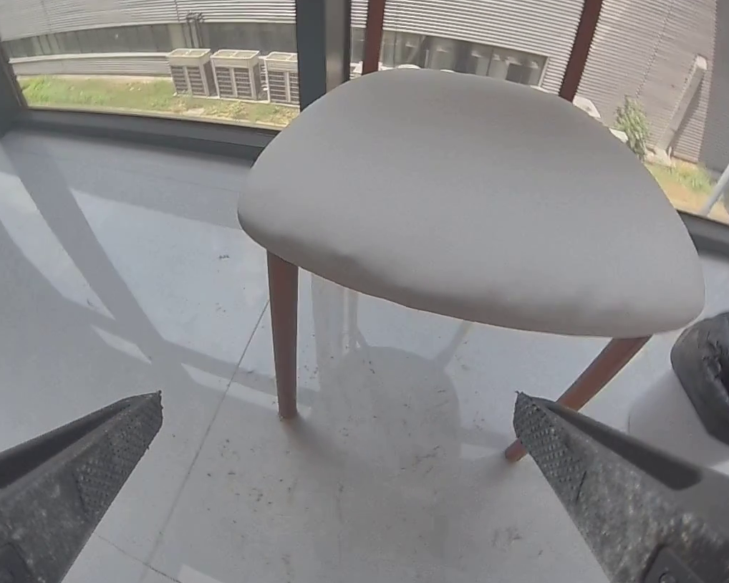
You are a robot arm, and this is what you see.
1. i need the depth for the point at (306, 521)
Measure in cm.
50.9 centimeters
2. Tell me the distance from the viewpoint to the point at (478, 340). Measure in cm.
70.1 centimeters
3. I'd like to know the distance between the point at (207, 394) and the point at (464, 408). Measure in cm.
43.2 centimeters
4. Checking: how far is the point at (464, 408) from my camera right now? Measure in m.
0.626 meters
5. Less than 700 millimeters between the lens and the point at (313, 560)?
Yep
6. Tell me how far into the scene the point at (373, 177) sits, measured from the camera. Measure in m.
0.281 meters
